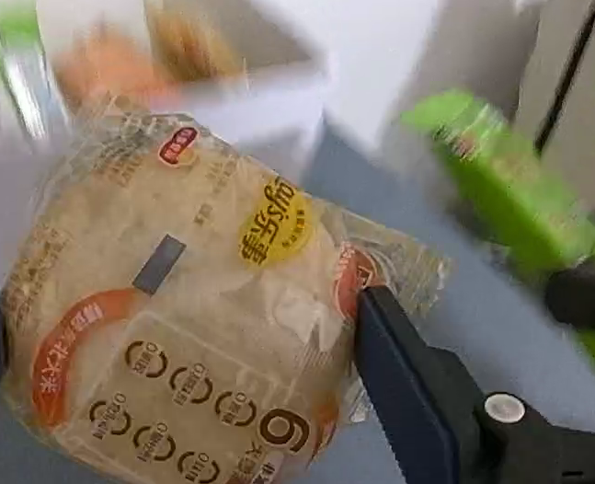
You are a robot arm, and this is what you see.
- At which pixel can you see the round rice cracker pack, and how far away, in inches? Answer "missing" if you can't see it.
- (195, 308), 4.4 inches
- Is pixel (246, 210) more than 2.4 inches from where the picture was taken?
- yes
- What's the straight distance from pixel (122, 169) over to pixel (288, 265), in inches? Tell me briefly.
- Close to 1.8 inches.
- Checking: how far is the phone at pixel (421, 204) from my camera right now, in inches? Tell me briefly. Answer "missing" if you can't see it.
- missing
